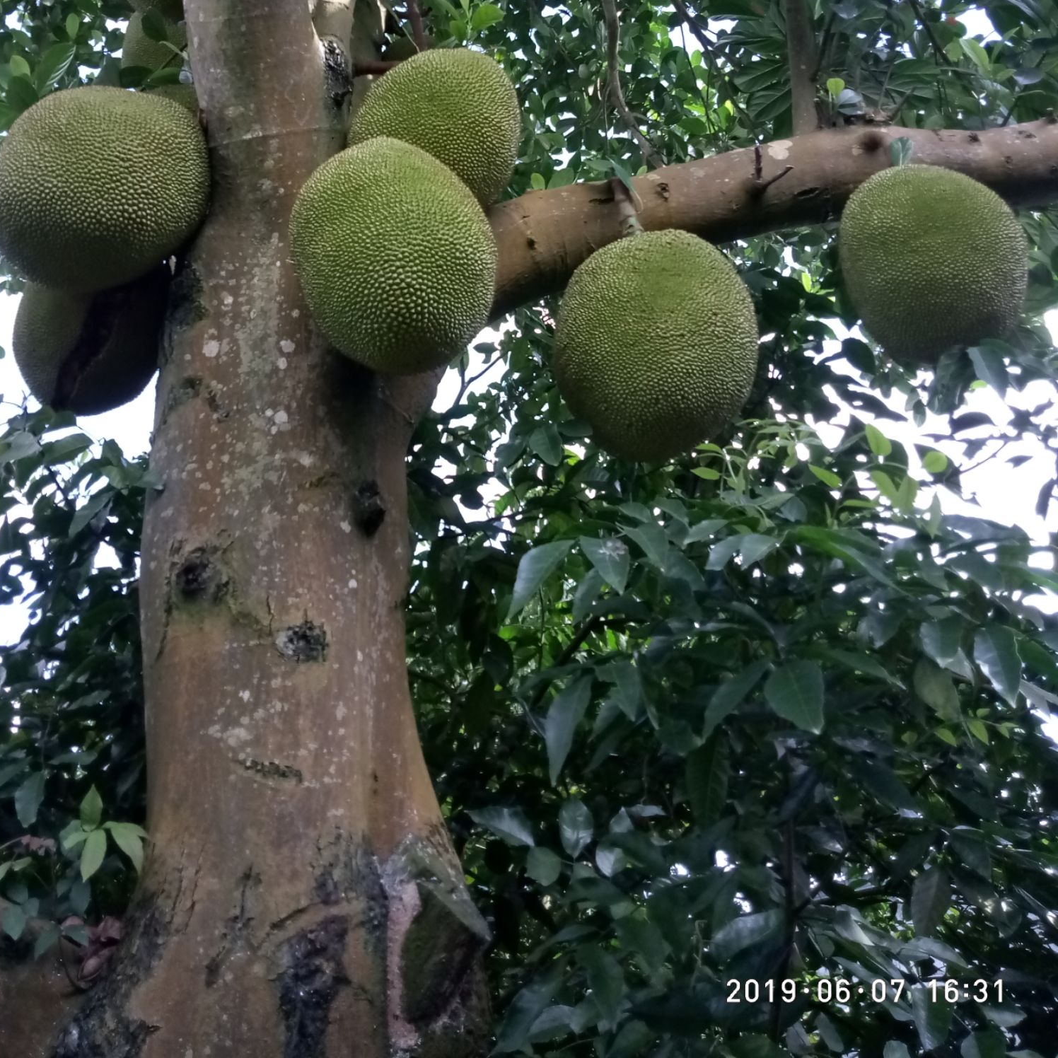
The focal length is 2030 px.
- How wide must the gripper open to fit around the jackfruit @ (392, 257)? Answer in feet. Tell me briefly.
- About 0.8 feet, judging by the image.
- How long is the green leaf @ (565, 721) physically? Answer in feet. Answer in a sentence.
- It's about 0.4 feet long.
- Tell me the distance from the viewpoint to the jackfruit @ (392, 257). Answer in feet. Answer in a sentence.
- I'd estimate 8.4 feet.
